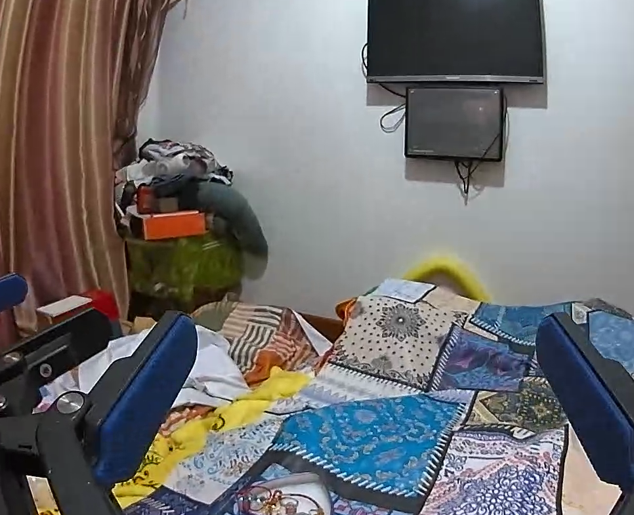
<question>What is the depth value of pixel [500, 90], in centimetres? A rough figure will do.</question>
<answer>about 134 cm</answer>
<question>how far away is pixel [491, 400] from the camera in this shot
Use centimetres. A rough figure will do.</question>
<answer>about 62 cm</answer>
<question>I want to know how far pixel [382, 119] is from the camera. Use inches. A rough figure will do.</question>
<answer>about 65 in</answer>
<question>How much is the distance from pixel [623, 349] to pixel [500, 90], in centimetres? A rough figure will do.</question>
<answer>about 107 cm</answer>
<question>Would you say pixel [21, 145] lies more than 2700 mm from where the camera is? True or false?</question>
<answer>false</answer>
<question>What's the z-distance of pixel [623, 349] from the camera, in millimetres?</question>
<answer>about 701 mm</answer>
